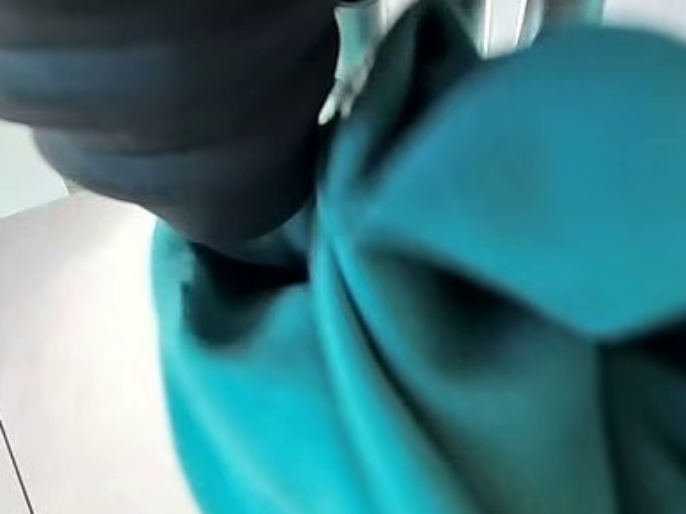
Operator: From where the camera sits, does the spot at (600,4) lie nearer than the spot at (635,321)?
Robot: no
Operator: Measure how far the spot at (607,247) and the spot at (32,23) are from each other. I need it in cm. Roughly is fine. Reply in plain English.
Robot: The real-world distance between the spot at (607,247) and the spot at (32,23) is approximately 7 centimeters.
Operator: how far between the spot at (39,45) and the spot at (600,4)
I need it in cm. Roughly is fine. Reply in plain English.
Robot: The straight-line distance between the spot at (39,45) and the spot at (600,4) is 10 centimeters.
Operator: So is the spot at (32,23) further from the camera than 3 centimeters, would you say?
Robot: yes
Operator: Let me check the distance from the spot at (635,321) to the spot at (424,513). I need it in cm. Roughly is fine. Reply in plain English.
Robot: Straight-line distance, the spot at (635,321) to the spot at (424,513): 4 centimeters.
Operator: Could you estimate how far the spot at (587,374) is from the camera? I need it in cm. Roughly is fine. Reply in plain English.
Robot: The spot at (587,374) sits 7 centimeters from the camera.
